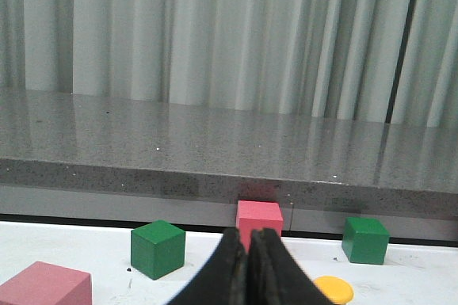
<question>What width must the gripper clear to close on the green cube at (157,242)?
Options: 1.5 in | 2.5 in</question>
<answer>2.5 in</answer>
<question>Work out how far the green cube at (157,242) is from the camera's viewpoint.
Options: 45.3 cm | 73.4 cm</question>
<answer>45.3 cm</answer>
